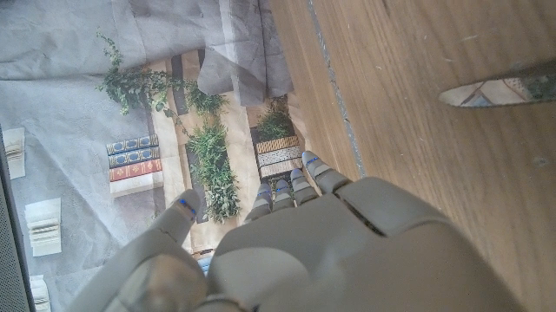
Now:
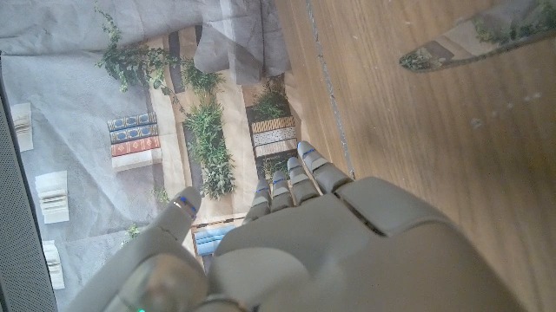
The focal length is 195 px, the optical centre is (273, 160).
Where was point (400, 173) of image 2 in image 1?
[435, 202]
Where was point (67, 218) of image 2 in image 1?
[59, 250]
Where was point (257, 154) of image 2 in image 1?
[262, 175]
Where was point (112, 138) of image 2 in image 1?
[111, 162]
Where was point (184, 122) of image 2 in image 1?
[187, 144]
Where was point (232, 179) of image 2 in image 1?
[237, 201]
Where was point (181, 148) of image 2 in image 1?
[183, 171]
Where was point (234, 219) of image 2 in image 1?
hidden
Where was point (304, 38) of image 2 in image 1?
[312, 63]
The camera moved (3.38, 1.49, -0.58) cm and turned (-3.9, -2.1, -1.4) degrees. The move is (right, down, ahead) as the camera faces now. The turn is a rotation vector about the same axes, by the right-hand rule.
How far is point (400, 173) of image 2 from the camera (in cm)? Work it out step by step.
In image 1: (435, 202)
Lens distortion: small
Corrected for the turn = (435, 202) rotated by (3.9, 2.1, 1.4) degrees = (444, 193)
Shift in x = 444 − 400 = 44 px
Pixels from centre = 444 − 273 = 171 px
Depth = (focal length × move right − pixels from centre × move ahead) ÷ shift = (195 × 3.38 − 171 × (-0.58)) ÷ 44 = (659.1 − (-99.18)) ÷ 44 = 758.28 ÷ 44 = 17.2 cm
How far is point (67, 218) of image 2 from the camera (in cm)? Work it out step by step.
In image 1: (59, 250)
Lens distortion: small, but non-square pixels can throw off triangulation
Depth by eye ≈ 53.5 cm
